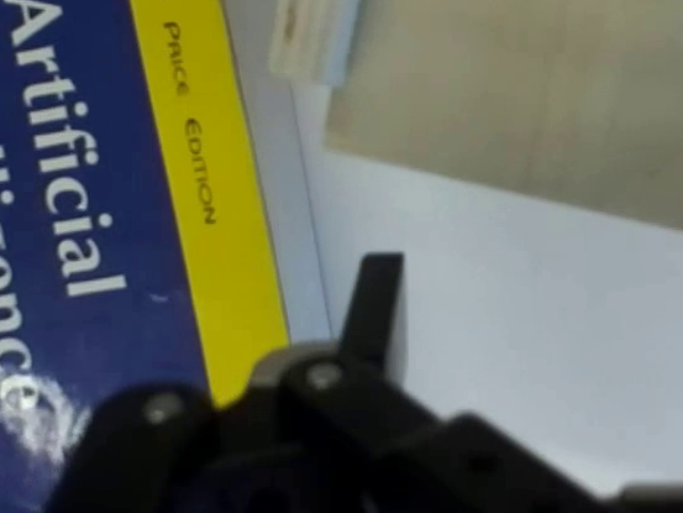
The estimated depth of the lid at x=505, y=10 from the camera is 13.1 centimetres.
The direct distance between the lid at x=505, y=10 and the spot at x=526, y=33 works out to 0.5 centimetres.
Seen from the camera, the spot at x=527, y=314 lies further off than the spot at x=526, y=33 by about 13.5 centimetres.
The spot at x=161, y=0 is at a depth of 23.9 centimetres.
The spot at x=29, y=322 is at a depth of 26.7 centimetres.
